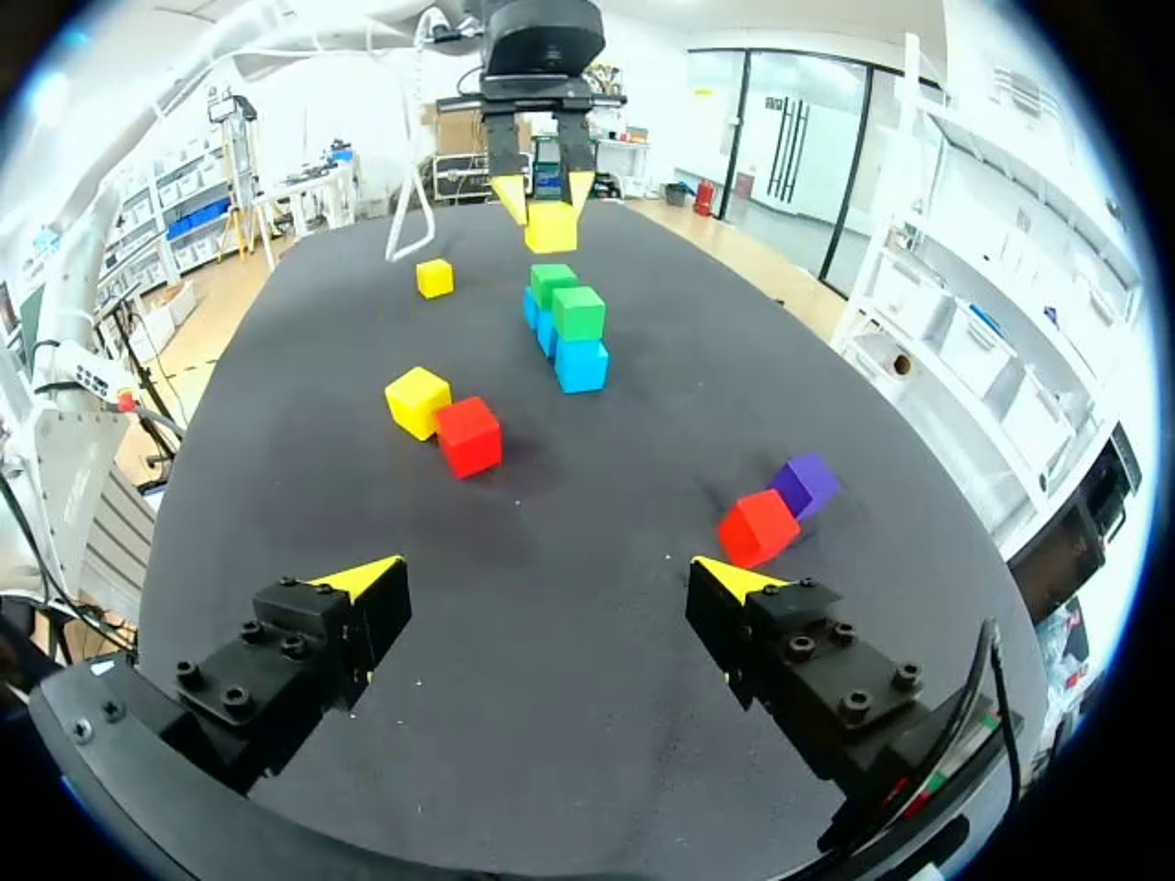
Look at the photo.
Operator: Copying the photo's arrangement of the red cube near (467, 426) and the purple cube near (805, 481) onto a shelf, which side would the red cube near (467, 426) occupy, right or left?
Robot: left
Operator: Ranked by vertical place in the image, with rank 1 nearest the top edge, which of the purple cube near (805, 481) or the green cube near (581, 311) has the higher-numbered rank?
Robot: the purple cube
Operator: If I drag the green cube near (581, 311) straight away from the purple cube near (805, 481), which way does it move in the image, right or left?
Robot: left
